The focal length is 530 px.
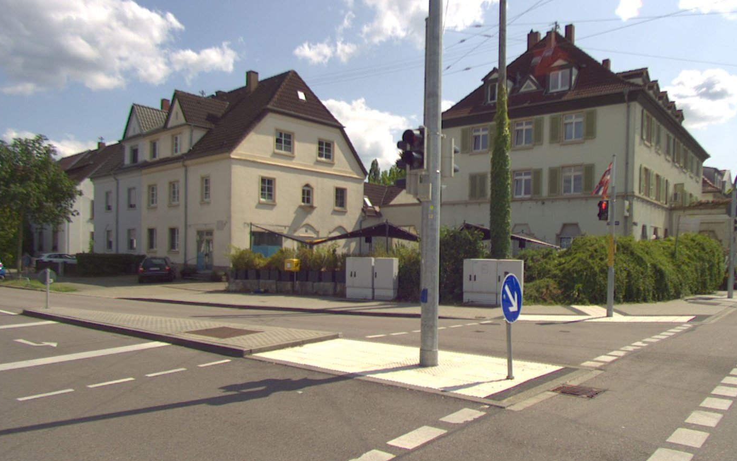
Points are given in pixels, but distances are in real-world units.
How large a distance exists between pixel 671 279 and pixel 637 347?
10.8 meters

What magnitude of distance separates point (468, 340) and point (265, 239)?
28.6 m

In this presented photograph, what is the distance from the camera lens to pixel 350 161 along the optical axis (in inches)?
1479

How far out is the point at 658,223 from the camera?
31663mm

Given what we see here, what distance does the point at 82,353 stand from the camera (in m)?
8.47

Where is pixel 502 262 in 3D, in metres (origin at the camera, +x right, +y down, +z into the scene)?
(4.37, 1.00, 16.96)

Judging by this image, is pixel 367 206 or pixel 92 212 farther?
pixel 92 212

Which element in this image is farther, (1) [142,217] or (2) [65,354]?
(1) [142,217]

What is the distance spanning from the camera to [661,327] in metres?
11.8

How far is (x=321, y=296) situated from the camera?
68.5 feet

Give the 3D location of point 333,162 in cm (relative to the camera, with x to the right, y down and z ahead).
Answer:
(-233, -444, 3641)

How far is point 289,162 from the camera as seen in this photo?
1334 inches

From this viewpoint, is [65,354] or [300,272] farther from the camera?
[300,272]

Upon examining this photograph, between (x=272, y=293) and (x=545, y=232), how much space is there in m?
16.8

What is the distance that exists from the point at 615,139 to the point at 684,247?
8.50 m

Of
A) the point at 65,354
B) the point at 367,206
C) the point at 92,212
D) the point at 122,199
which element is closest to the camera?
the point at 65,354

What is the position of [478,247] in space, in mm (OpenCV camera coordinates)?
(3761, 577, 17801)

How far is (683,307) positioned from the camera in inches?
626

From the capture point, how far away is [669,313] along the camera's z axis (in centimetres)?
1442

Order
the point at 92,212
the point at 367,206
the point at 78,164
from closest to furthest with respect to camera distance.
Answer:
the point at 367,206 → the point at 92,212 → the point at 78,164

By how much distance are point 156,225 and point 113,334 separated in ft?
94.6

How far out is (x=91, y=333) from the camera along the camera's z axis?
10.6 meters

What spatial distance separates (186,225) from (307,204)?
25.1ft
